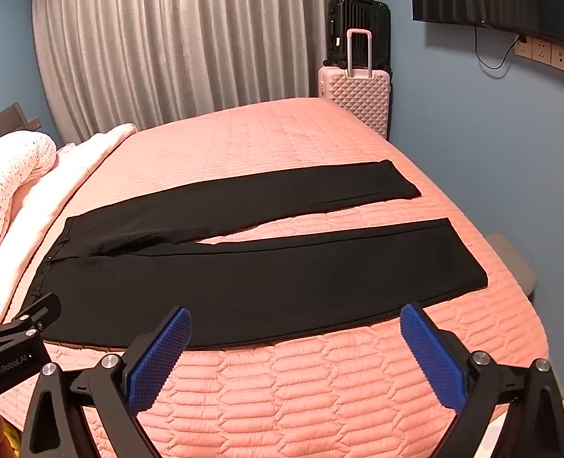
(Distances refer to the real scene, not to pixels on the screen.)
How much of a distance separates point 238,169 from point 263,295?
42.6cm

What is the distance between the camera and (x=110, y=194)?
70.0 centimetres

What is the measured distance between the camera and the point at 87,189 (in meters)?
0.776

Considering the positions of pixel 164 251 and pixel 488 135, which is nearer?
pixel 164 251

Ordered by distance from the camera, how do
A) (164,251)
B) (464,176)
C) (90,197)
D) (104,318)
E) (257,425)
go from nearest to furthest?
(257,425)
(104,318)
(164,251)
(90,197)
(464,176)

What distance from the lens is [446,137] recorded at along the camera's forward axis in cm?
106.4

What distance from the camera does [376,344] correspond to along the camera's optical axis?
11.38 inches

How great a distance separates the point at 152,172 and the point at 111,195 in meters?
0.163

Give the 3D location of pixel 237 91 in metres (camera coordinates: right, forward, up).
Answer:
(-0.330, 1.636, 0.988)

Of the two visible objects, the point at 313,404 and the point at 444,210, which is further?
the point at 444,210

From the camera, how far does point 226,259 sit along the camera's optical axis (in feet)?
1.366

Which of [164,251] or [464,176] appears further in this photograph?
[464,176]

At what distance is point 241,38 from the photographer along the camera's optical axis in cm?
140.8

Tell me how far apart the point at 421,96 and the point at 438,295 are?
1307mm

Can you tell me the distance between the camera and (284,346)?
0.302 meters

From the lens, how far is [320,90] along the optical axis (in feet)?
4.875

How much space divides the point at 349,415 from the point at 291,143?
74.5 centimetres

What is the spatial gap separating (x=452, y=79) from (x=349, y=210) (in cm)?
103.2

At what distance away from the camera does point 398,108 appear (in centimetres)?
142.5

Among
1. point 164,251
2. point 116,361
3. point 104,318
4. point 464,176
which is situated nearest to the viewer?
point 116,361

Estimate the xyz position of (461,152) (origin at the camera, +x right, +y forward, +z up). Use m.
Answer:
(0.865, 0.980, 0.383)

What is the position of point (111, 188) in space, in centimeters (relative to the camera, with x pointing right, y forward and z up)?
(-58.8, 73.4, 14.3)

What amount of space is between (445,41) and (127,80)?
2.045 m
